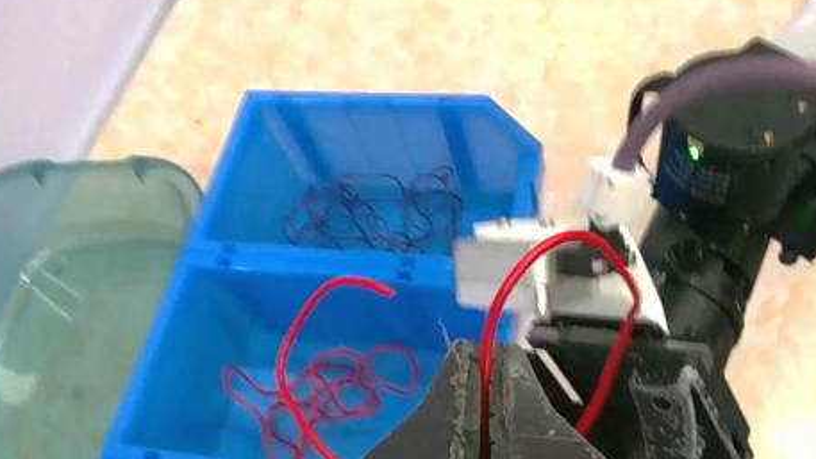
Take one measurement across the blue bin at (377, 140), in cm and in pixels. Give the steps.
Actual size ~ 24.8 cm
Opposite edges: (219, 166), (540, 179)
Size in the image = sqrt((540 - 219)**2 + (179 - 166)**2) = 321 px
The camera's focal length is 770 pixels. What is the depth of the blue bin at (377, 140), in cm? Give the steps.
Distance = focal length * actual size / size in the image = 770 * 24.8 / 321 = 59.5 cm
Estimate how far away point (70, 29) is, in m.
0.777
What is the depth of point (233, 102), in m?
0.784
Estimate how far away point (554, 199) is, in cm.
66.4
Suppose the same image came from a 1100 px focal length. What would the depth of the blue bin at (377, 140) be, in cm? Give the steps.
Distance = focal length * actual size / size in the image = 1100 * 24.8 / 321 = 85.0 cm
